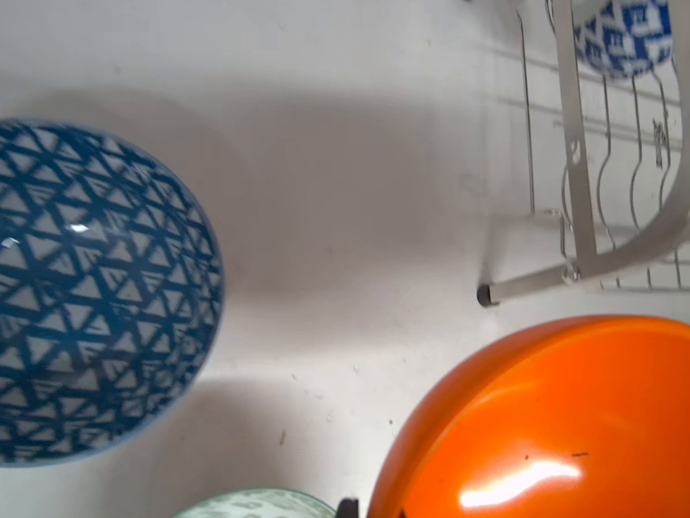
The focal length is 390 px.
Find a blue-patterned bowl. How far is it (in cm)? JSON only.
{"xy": [22, 284], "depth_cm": 17.2}
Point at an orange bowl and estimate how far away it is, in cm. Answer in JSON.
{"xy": [596, 478], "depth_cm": 11.7}
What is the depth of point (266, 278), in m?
0.225
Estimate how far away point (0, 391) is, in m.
0.155
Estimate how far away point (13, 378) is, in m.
0.161
